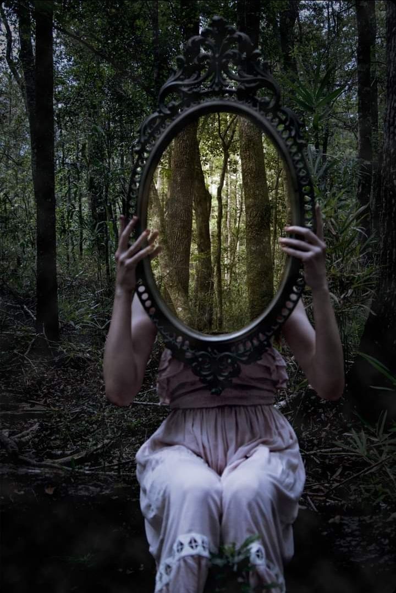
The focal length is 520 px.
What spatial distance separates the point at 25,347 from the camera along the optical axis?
8.98 ft

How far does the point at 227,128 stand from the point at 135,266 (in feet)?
1.77

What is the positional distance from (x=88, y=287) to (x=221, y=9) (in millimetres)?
1565

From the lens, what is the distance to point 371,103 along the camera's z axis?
2.63 meters

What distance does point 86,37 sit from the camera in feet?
6.97

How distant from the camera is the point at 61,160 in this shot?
285cm

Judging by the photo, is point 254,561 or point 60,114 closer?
point 254,561

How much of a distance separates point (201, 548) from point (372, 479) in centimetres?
122

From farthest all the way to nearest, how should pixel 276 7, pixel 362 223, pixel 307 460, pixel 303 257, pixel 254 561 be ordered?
pixel 362 223 → pixel 307 460 → pixel 276 7 → pixel 303 257 → pixel 254 561

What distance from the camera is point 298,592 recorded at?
1.61 meters

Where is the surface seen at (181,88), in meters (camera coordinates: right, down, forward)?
(-0.05, -0.62, 1.56)

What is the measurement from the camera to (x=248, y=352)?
1.48 meters

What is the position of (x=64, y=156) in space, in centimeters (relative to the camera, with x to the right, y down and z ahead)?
(-73, -76, 284)

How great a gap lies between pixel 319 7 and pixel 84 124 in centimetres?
131

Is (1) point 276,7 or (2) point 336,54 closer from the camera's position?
(1) point 276,7

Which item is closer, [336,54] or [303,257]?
[303,257]

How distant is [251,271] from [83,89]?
1.52 meters

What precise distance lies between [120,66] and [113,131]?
0.57m

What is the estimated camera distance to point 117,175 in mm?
2893

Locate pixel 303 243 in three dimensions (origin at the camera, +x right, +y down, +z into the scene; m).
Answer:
(0.28, -0.14, 1.36)

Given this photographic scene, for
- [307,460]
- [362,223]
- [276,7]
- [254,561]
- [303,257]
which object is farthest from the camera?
[362,223]

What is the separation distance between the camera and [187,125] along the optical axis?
157cm

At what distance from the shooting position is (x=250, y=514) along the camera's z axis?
116 centimetres
